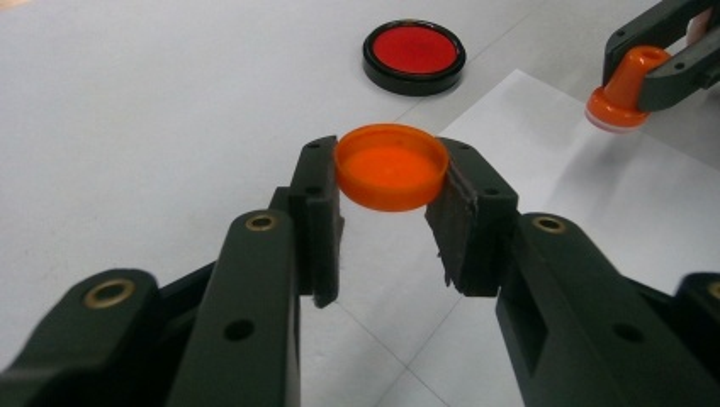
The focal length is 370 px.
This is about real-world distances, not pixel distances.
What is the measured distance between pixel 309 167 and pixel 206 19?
25.3cm

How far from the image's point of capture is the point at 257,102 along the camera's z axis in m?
0.231

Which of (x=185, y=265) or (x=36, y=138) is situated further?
(x=36, y=138)

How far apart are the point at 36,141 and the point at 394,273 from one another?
21.4 centimetres

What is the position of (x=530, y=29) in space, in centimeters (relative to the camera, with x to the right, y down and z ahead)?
(13.3, -13.7, 28.6)

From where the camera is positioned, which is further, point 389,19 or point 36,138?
point 389,19

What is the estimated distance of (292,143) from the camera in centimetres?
21.2

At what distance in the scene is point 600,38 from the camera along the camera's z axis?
282 millimetres

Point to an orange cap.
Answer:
(391, 167)

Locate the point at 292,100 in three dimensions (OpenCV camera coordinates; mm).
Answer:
(-42, -65, 233)

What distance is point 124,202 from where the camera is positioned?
0.187m

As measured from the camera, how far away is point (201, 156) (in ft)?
0.673

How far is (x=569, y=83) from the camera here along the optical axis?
9.82 inches

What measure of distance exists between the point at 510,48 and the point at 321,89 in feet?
0.476

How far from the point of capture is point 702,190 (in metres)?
0.200

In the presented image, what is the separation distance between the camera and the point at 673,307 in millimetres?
66

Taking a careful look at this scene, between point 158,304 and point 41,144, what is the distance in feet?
0.688

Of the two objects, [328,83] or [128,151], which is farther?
[328,83]
